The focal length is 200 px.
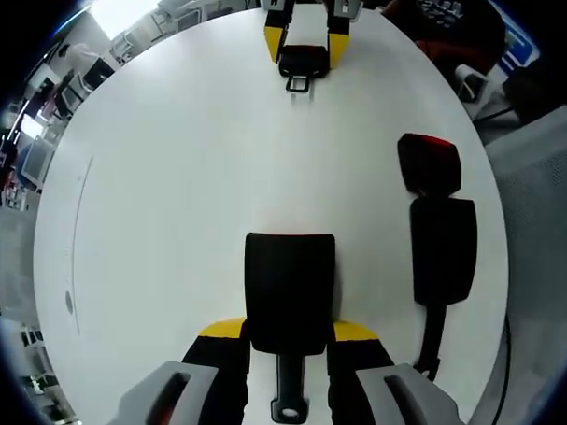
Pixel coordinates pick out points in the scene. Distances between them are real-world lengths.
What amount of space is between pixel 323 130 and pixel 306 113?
0.083 feet

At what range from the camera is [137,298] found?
0.14m

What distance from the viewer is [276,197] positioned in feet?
0.49

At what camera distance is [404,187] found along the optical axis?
5.60 inches

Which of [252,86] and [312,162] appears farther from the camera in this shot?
[252,86]

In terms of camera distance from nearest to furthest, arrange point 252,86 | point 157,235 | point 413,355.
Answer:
point 413,355 < point 157,235 < point 252,86

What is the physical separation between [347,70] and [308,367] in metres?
0.30

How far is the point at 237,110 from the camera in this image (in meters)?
0.18

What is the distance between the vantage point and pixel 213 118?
18.0 centimetres

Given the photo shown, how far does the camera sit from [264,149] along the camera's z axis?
16.2 centimetres

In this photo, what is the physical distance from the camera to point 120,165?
0.18 meters

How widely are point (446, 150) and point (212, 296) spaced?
222mm

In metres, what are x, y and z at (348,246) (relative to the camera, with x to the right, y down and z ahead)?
(0.047, 0.024, 0.136)

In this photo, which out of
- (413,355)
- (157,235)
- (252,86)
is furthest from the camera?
(252,86)

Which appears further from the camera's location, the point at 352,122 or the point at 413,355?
the point at 352,122

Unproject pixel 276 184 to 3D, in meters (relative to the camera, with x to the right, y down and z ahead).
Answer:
(-0.005, -0.022, 0.153)

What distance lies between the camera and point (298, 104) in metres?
0.17

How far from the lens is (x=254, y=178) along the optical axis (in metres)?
0.16

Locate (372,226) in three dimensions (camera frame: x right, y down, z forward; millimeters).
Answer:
(66, 10, 138)

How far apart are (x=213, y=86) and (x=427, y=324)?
32.4 centimetres

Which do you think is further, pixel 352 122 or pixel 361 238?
pixel 352 122

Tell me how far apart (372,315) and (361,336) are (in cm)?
5.9

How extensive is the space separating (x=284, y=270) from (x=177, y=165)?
0.15 metres
